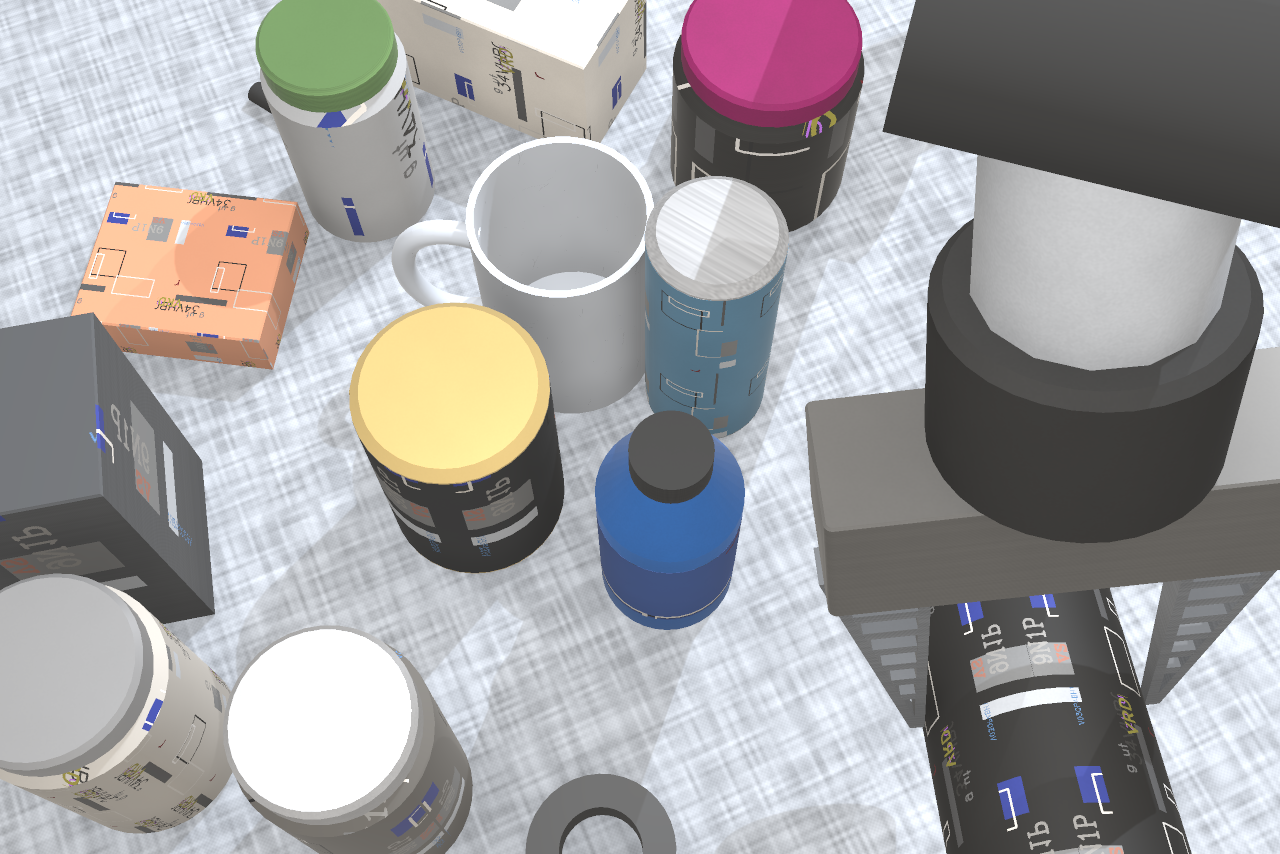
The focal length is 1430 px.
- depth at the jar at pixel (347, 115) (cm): 58.8
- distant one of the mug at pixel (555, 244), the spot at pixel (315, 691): mug at pixel (555, 244)
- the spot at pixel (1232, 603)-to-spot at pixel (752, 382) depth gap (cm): 19.8
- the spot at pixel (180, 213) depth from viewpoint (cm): 65.2
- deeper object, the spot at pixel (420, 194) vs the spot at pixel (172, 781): spot at pixel (420, 194)
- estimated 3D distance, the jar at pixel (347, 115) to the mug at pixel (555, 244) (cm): 10.9
